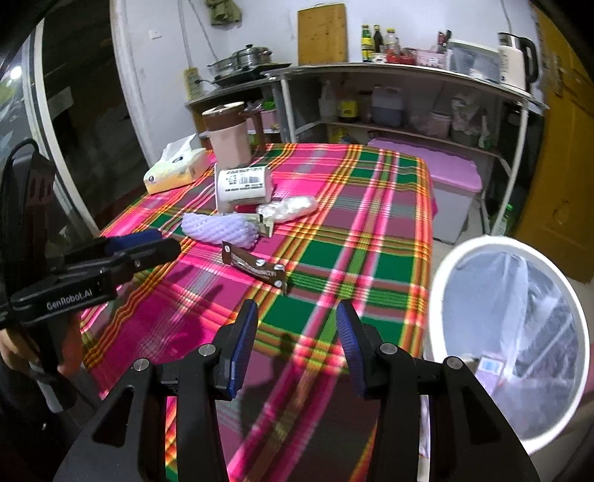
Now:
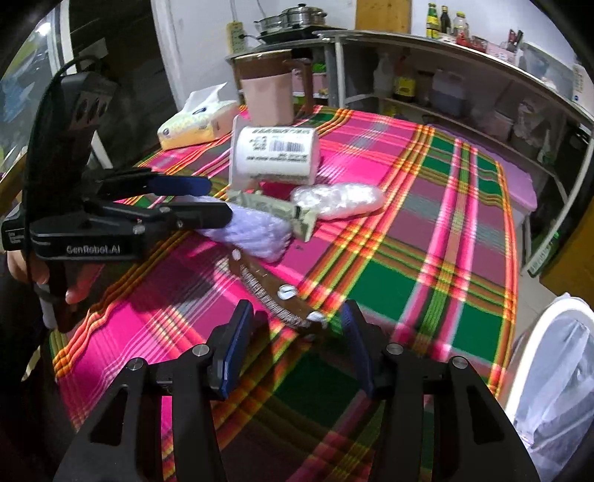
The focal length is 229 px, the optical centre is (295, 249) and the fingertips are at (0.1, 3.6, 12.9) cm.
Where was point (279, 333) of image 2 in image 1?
[260, 287]
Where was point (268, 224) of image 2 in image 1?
[244, 226]
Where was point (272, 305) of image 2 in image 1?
[252, 269]
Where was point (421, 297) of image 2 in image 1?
[346, 254]
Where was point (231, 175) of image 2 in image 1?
[216, 202]
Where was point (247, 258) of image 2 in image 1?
[234, 249]
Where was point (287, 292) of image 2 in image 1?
[260, 262]
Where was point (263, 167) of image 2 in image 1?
[236, 195]
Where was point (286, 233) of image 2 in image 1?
[256, 233]
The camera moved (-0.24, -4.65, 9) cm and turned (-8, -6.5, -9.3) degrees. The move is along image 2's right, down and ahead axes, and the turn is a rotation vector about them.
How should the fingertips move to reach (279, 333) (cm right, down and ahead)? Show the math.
In image 1: (260, 287)
Lens distortion: small
Corrected for the turn = (260, 287) rotated by (8, 6.5, 9.3) degrees = (283, 251)
Parallax in y = 251 − 333 = -82 px
Pixels from centre = 251 − 249 = 2 px
Depth = (focal length × move down − pixels from centre × move ahead) ÷ parallax = (229 × (-4.65) − 2 × 9) ÷ (-82) = (-1064.85 − 18) ÷ (-82) = -1082.85 ÷ (-82) = 13.2 cm
Right of the camera ≈ -0.9 cm
Down from the camera ≈ 5.1 cm
From the fingertips = (right, down, depth) − fingertips = (-0.9, 5.1, 13.2) − (0.1, 3.6, 12.9) = (-1.0, 1.5, 0.3) cm
Between the fingers? maybe
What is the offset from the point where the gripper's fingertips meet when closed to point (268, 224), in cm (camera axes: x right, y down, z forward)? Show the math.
In image 1: (244, 226)
Lens distortion: small
Corrected for the turn = (244, 226) rotated by (8, 6.5, 9.3) degrees = (277, 188)
Parallax in y = 188 − 224 = -36 px
Pixels from centre = 188 − 249 = -61 px
Depth = (focal length × move down − pixels from centre × move ahead) ÷ parallax = (229 × (-4.65) − (-61) × 9) ÷ (-36) = (-1064.85 − (-549)) ÷ (-36) = -515.85 ÷ (-36) = 14.3 cm
Right of the camera = (x − centre x) × depth ÷ focal length = (268 − 295) × 14.3 ÷ 229 = -1.7 cm
Down from the camera = (y − centre y) × depth ÷ focal length = (224 − 249) × 14.3 ÷ 229 = -1.6 cm
From the fingertips = (right, down, depth) − fingertips = (-1.7, -1.6, 14.3) − (0.1, 3.6, 12.9) = (-1.8, -5.2, 1.4) cm
Between the fingers? no
